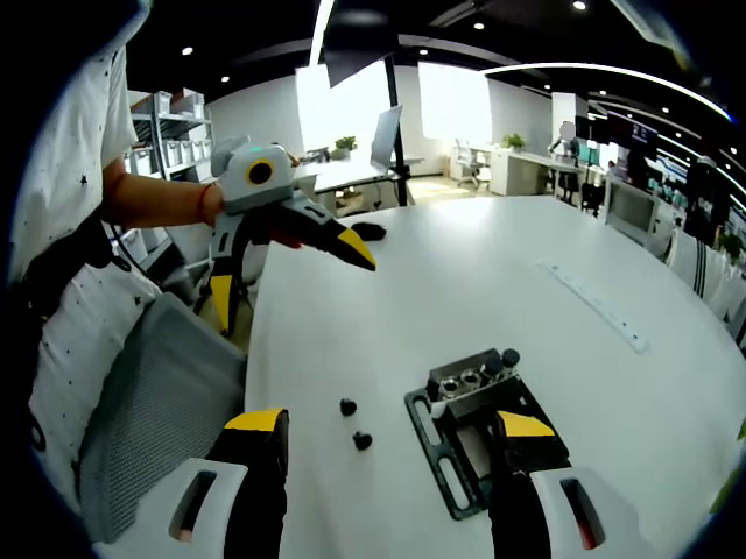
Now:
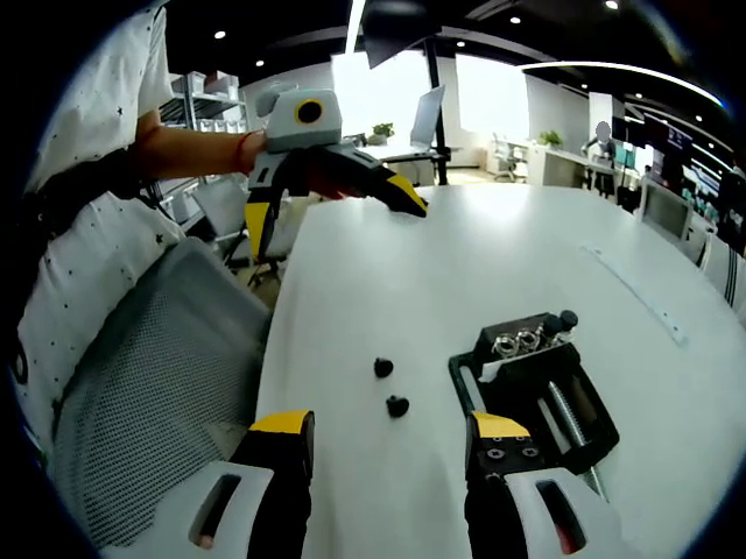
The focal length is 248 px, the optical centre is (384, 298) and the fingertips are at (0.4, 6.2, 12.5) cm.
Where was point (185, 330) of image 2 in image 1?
[173, 382]
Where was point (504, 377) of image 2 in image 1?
[450, 414]
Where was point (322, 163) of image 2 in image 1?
[277, 219]
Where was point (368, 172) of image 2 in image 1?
[320, 227]
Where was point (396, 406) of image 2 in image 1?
[361, 441]
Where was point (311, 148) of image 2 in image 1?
[267, 205]
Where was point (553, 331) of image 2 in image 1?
[494, 371]
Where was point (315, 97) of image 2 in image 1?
[264, 157]
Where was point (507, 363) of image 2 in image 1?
[453, 402]
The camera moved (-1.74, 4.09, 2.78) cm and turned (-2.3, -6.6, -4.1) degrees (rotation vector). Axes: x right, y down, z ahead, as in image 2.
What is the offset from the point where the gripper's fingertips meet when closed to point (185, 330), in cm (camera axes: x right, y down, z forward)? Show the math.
Same point in image 1: (173, 382)
Lens distortion: too large to triangulate
Estimated depth ≈ 20.5 cm
Right of the camera ≈ -21.7 cm
Down from the camera ≈ 3.5 cm
From the fingertips = (right, down, depth) - fingertips = (-21.7, 3.5, 20.5) - (0.4, 6.2, 12.5) = (-22.1, -2.7, 8.0) cm
Between the fingers? no
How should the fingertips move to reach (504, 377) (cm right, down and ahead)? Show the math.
Same point in image 1: (450, 414)
Lens distortion: too large to triangulate
Estimated depth ≈ 16.8 cm
Right of the camera ≈ 9.2 cm
Down from the camera ≈ 6.1 cm
From the fingertips = (right, down, depth) - fingertips = (9.2, 6.1, 16.8) - (0.4, 6.2, 12.5) = (8.8, -0.1, 4.3) cm
Between the fingers? no
